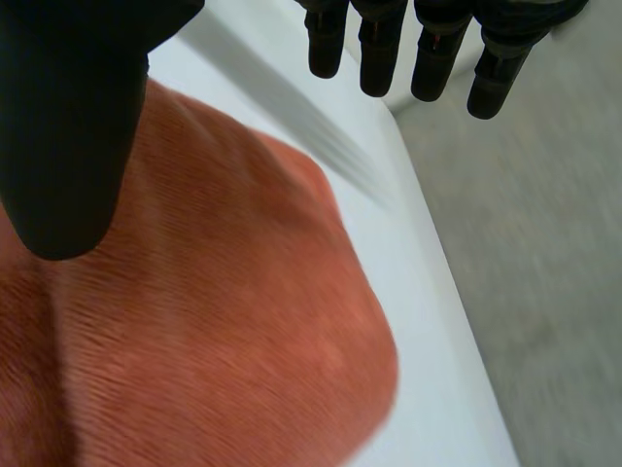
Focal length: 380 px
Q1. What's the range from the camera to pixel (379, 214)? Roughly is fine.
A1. It's roughly 20 inches from the lens.

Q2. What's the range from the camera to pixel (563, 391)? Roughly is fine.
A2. It's roughly 23 inches from the lens.

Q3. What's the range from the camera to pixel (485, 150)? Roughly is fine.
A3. It's roughly 31 inches from the lens.

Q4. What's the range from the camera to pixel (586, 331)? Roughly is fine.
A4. It's roughly 23 inches from the lens.

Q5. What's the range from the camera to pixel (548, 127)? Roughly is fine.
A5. It's roughly 28 inches from the lens.

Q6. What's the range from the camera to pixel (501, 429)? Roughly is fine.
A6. It's roughly 22 inches from the lens.

